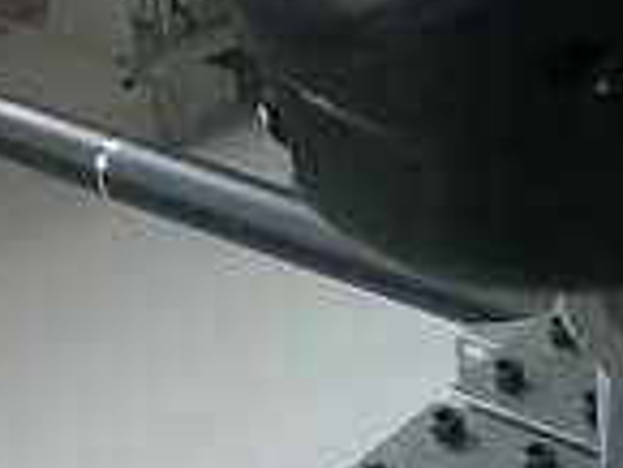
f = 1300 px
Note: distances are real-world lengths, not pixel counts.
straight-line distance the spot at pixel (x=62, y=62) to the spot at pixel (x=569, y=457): 2.39 m.
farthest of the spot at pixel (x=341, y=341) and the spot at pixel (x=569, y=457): The spot at pixel (x=341, y=341).
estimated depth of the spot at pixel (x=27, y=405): 1.62 m.
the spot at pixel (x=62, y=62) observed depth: 2.64 m.
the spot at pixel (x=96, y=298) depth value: 1.83 m.
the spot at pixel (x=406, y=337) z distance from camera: 1.66 m.
